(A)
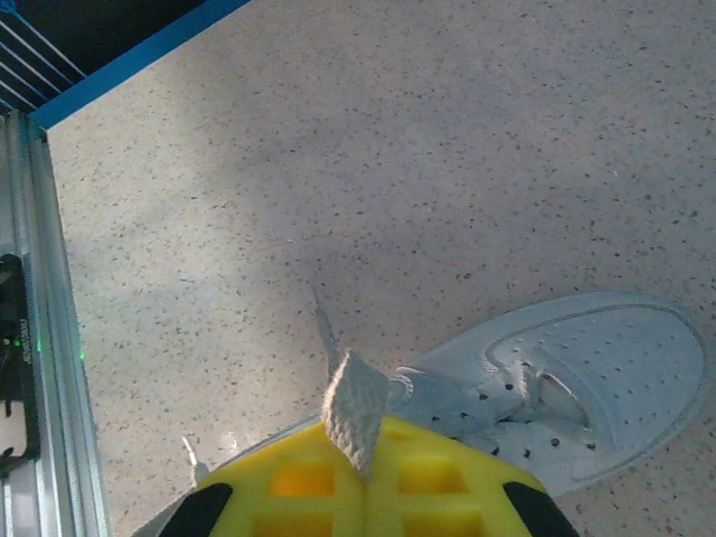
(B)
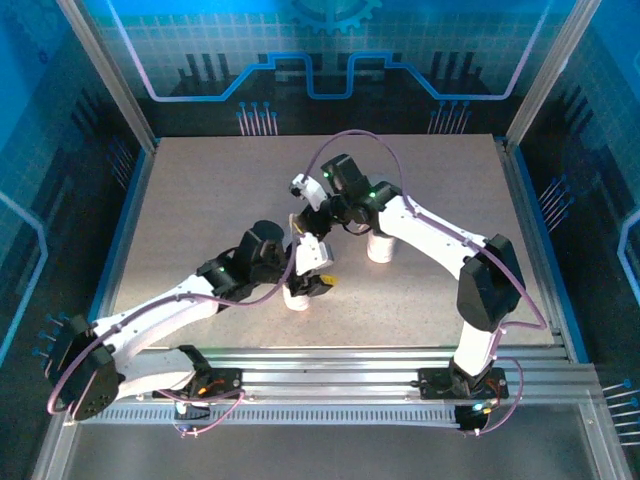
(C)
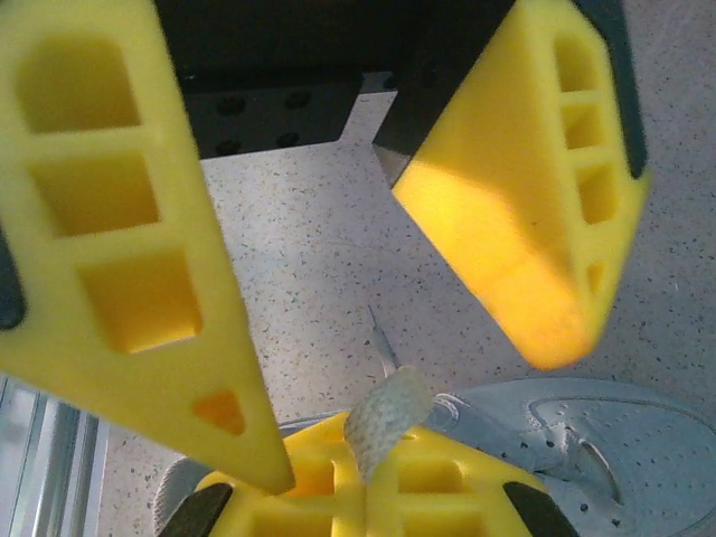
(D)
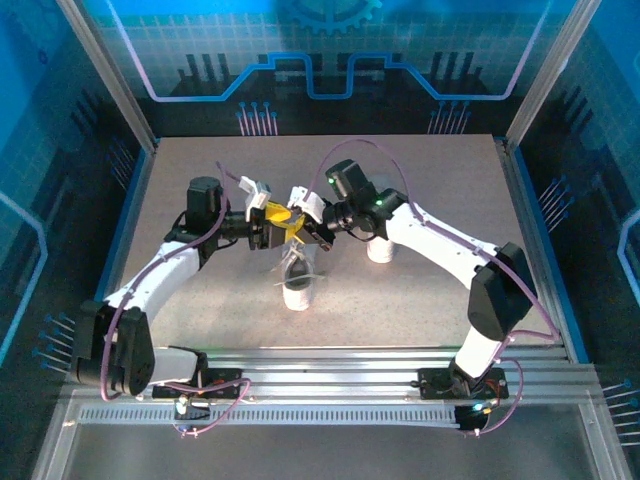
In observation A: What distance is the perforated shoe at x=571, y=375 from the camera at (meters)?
0.194 metres
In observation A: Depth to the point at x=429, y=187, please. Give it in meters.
0.326 metres
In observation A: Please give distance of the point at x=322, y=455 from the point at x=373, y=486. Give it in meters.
0.012 metres
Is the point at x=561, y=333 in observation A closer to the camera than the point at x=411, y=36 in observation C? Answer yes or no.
no
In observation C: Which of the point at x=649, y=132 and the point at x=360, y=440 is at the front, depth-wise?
the point at x=360, y=440
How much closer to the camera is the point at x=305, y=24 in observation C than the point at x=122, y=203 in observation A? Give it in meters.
0.325 metres
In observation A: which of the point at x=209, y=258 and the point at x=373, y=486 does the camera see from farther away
the point at x=209, y=258
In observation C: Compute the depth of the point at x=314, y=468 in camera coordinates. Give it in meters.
0.072 metres
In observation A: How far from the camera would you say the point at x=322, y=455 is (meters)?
0.072 metres
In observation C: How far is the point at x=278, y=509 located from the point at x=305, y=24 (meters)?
0.085 metres
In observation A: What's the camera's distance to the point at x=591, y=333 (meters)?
0.209 metres
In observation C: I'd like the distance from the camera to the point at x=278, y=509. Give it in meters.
0.058 metres
